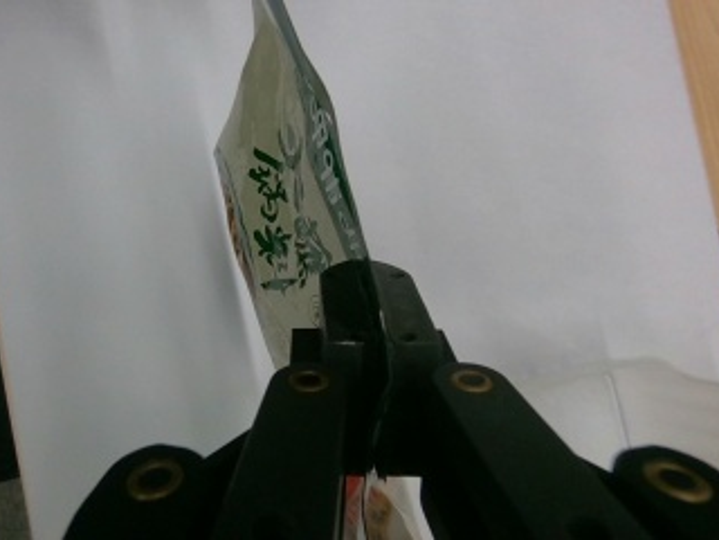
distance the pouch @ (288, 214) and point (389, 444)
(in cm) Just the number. 8.6
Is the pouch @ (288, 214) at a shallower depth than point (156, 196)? Yes.
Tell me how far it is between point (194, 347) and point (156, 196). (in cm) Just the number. 9.6
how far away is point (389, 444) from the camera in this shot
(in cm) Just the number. 8.3
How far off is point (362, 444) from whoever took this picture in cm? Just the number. 8.3
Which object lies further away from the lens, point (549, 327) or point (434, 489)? point (549, 327)
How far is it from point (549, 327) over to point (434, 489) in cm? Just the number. 29.7
